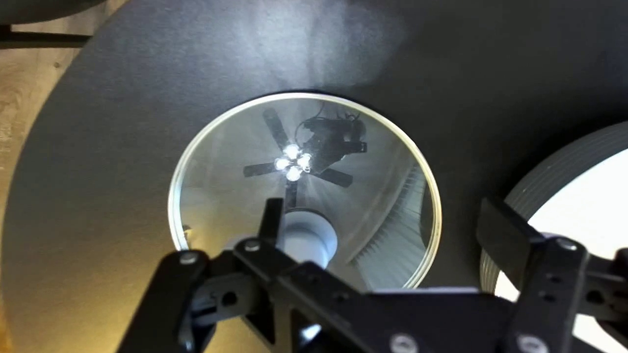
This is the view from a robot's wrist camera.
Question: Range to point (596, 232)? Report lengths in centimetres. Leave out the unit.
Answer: 31.3

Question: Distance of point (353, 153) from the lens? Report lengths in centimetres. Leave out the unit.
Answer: 33.3

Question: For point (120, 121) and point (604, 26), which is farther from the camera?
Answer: point (120, 121)

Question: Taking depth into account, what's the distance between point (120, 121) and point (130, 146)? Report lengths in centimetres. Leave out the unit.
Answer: 2.5

